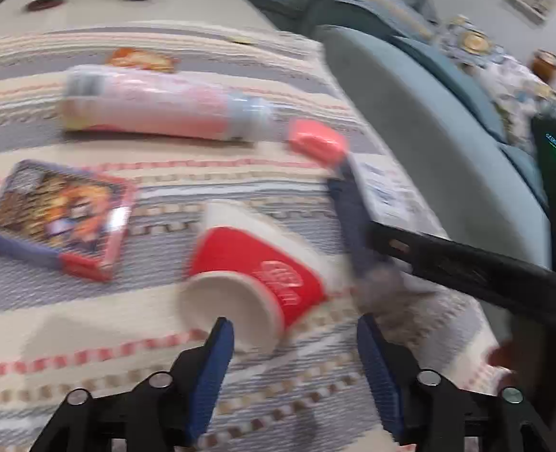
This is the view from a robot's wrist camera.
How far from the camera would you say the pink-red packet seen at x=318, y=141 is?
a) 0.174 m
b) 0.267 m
b
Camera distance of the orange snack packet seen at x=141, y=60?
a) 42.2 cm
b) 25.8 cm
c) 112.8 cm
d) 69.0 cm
b
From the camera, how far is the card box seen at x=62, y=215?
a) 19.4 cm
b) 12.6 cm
b
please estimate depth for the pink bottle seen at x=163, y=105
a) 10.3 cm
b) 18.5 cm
b
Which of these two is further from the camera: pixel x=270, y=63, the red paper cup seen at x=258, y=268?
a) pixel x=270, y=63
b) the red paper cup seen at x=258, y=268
a
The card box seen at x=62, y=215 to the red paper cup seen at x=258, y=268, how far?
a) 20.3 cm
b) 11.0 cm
b
